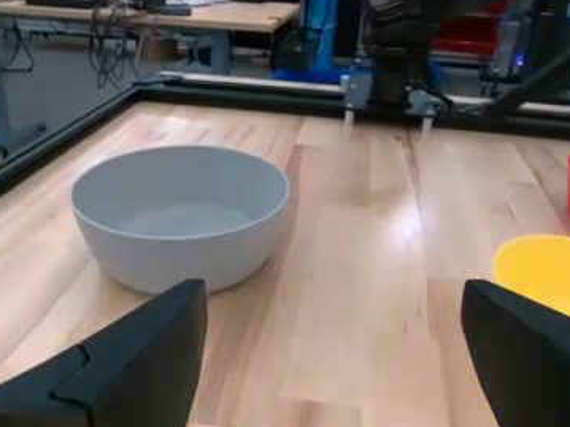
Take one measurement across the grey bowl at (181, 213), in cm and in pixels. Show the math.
True size ≈ 13.4 cm
Opposite edges: (78, 224), (284, 213)
Size in pixels = sqrt((284 - 78)^2 + (224 - 213)^2) = 206 px
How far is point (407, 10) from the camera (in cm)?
43.2
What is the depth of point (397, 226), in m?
0.461
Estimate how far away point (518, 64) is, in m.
3.487
